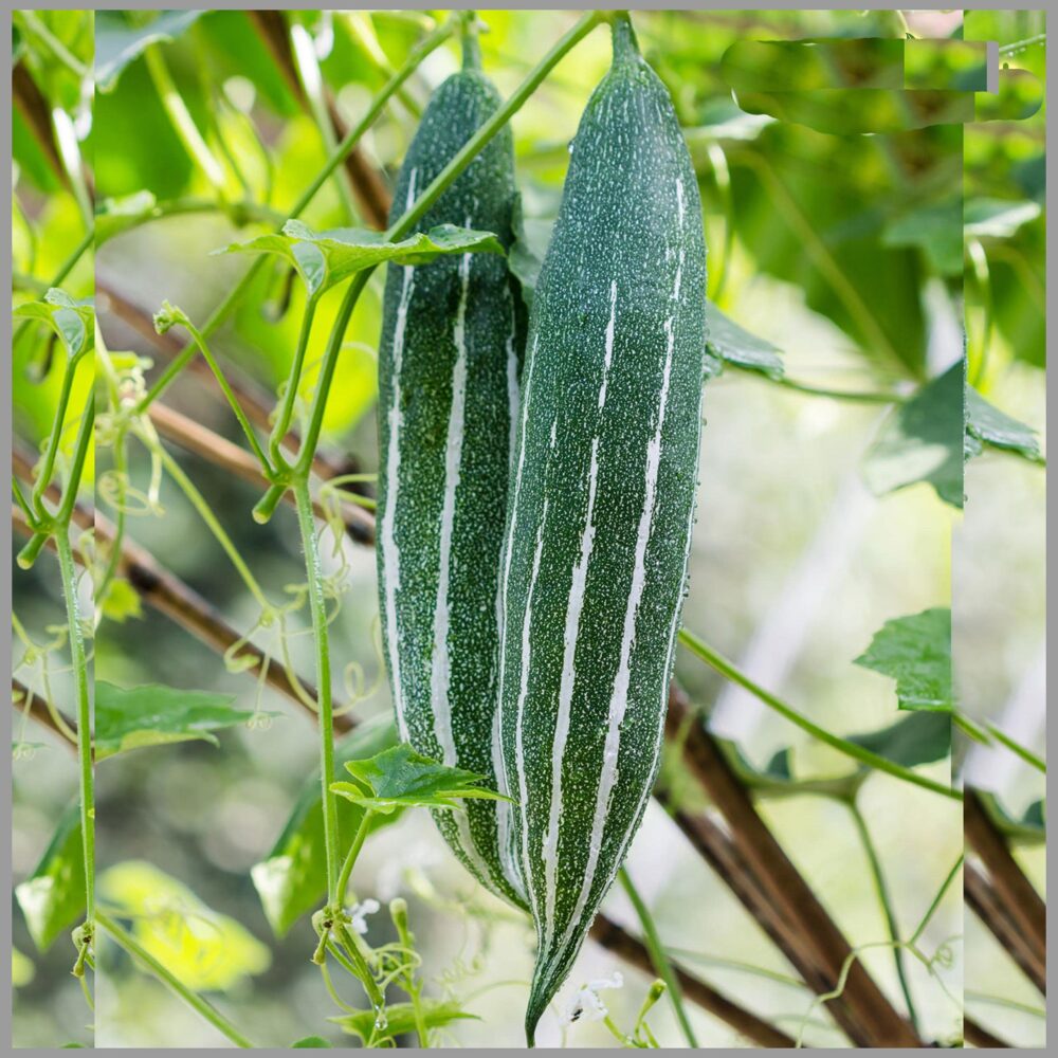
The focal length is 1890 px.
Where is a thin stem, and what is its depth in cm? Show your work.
Position in the image: (421, 212)
Endpoints: (297, 469), (589, 12)
Size in pixels = √((589 − 297)² + (469 − 12)²) = 542 px
True size ≈ 18.1 cm
Depth = focal length × true size / size in pixels = 1890 × 18.1 / 542 = 63.1 cm
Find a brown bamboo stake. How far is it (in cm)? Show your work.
Position in the image: (789, 886)
Endpoints: (669, 701), (894, 1044)
Size in pixels = √((894 − 669)² + (1044 − 701)²) = 410 px
True size ≈ 17.1 cm
Depth = focal length × true size / size in pixels = 1890 × 17.1 / 410 = 78.8 cm
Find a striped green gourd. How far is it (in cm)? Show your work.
Position in the image: (604, 506)
Endpoints: (530, 1039), (626, 24)
Size in pixels = √((626 − 530)² + (1039 − 24)²) = 1020 px
True size ≈ 32.4 cm
Depth = focal length × true size / size in pixels = 1890 × 32.4 / 1020 = 60.0 cm
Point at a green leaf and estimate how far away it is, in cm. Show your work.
Position in the image: (360, 250)
Endpoints: (214, 252), (499, 243)
Size in pixels = √((499 − 214)² + (252 − 243)²) = 285 px
True size ≈ 9.3 cm
Depth = focal length × true size / size in pixels = 1890 × 9.3 / 285 = 61.7 cm
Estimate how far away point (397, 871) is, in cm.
78.0
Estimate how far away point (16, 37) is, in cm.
77.6
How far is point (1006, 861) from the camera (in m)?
0.786
